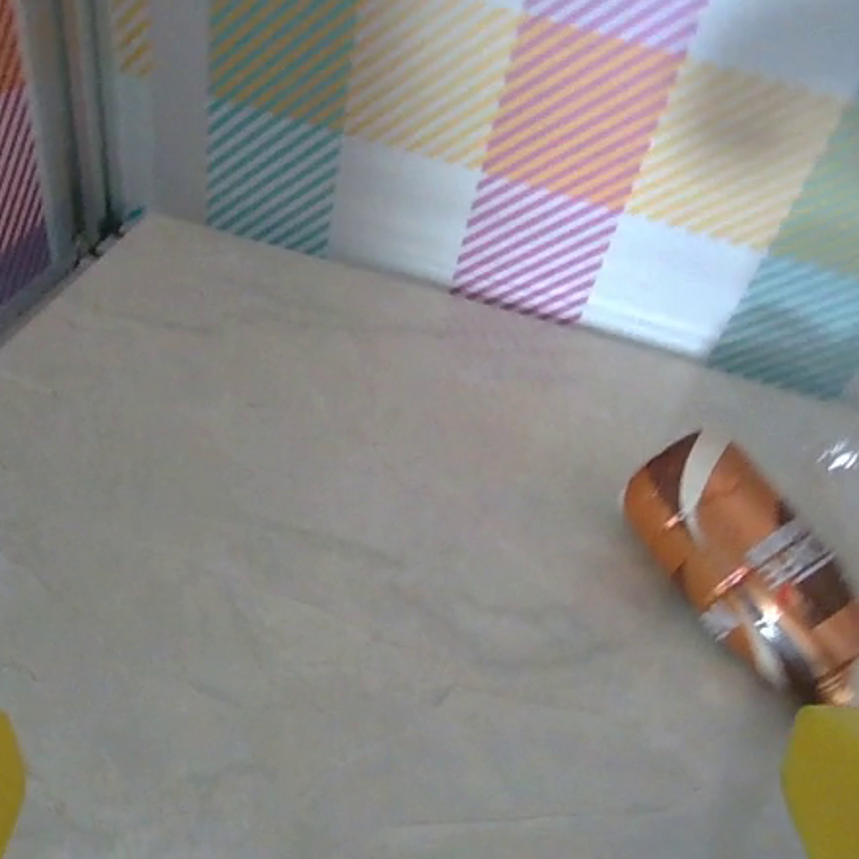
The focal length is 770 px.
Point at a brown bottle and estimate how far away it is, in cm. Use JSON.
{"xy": [766, 585], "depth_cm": 29.7}
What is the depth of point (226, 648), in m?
0.289
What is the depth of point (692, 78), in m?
0.397
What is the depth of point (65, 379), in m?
0.377
